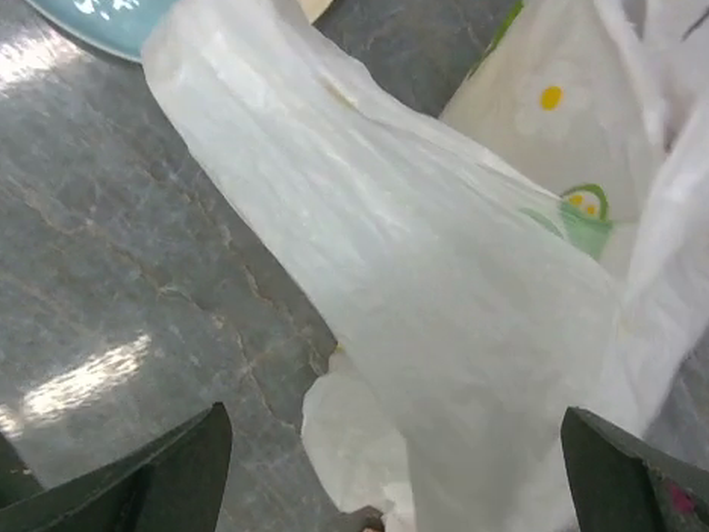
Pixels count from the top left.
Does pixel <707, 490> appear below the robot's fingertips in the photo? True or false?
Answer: True.
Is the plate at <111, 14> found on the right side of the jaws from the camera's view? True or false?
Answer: False
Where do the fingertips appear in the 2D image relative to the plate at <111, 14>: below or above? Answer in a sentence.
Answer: In the 2D image, the fingertips are below the plate at <111, 14>.
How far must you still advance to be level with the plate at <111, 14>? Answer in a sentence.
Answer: Measured along the approach axis, the fingertips are short of the plate at <111, 14> by 25 centimetres.
